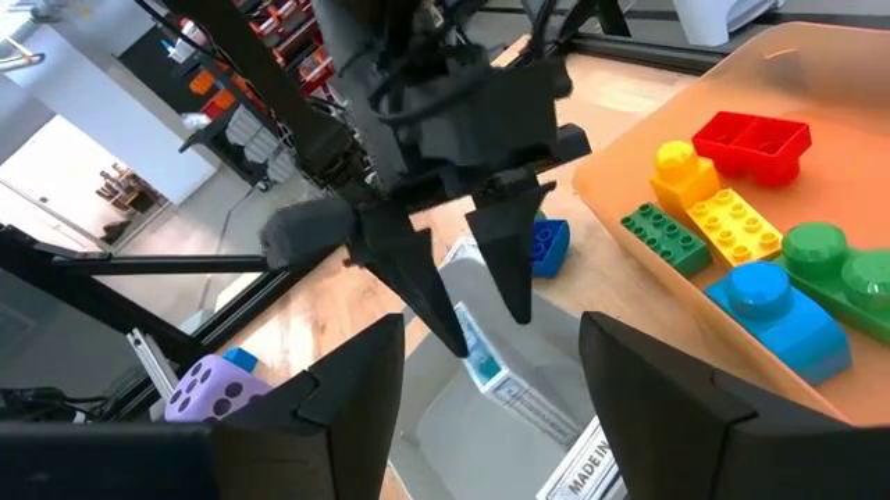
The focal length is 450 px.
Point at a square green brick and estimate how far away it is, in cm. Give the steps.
Position in the image: (682, 249)
Edge pixels: (636, 211), (704, 267)
Size in the image = sqrt((704 - 636)**2 + (267 - 211)**2) = 88 px
Actual size ~ 6.2 cm
Distance from the camera = focal length * actual size / size in the image = 450 * 6.2 / 88 = 31.7 cm
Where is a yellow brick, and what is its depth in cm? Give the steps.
Position in the image: (743, 236)
Edge pixels: (716, 249), (754, 210)
Size in the image = sqrt((754 - 716)**2 + (249 - 210)**2) = 54 px
Actual size ~ 3.5 cm
Distance from the camera = focal length * actual size / size in the image = 450 * 3.5 / 54 = 29.2 cm
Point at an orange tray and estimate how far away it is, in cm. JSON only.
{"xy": [808, 74], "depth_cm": 31.7}
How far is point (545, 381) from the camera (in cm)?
31.4
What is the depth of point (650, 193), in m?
0.354
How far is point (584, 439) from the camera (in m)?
0.183
